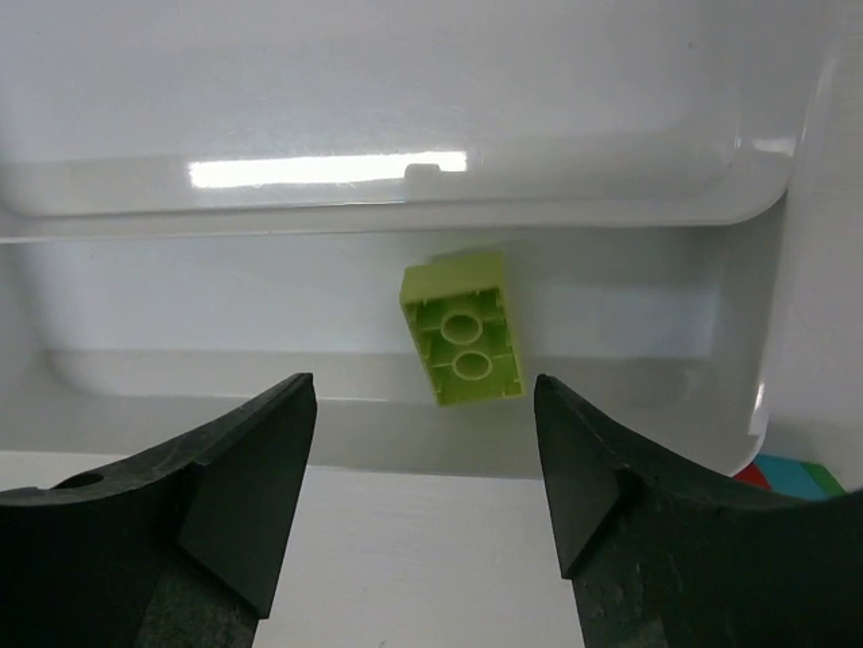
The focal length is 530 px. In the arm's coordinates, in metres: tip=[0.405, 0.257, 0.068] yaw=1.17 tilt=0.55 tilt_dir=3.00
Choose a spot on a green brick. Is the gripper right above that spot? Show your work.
Green brick: at (453, 297)
Spot straight below the gripper: (436, 356)
Error right in the image ≈ 0.005 m
Error up in the image ≈ 0.019 m
Image right, in the arm's axes = (cos(yaw), sin(yaw)) = (cos(1.17), sin(1.17)) = (0.390, 0.921)
Image up, in the arm's axes = (-sin(yaw), cos(yaw)) = (-0.921, 0.390)
Move = error right × image right + error up × image up = 0.005 × (0.390, 0.921) + 0.019 × (-0.921, 0.390) = (-0.016, 0.012) m
Goal = tip + move = (0.405, 0.257) + (-0.016, 0.012) = (0.389, 0.269) m
Length of the move = √((-0.016)² + 0.012²) = 0.02000 m
Lined up (within 0.02 m)? 0.02000 ≥ 0.02, so no
